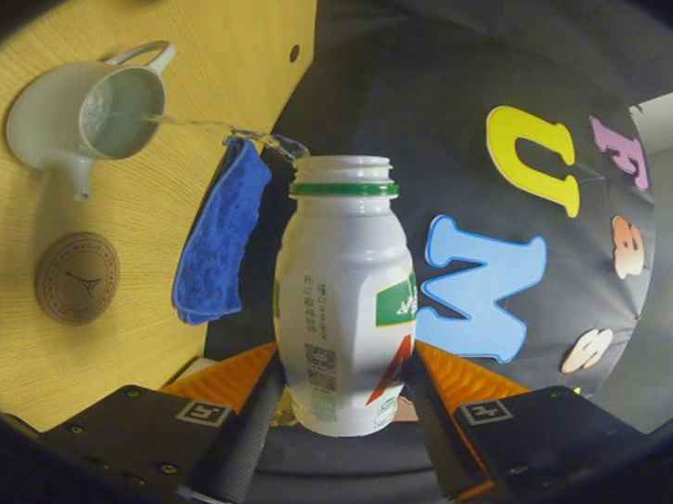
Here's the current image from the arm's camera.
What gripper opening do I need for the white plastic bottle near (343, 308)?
That'd be about 53 mm.
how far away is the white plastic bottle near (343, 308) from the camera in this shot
The depth is 101 mm.
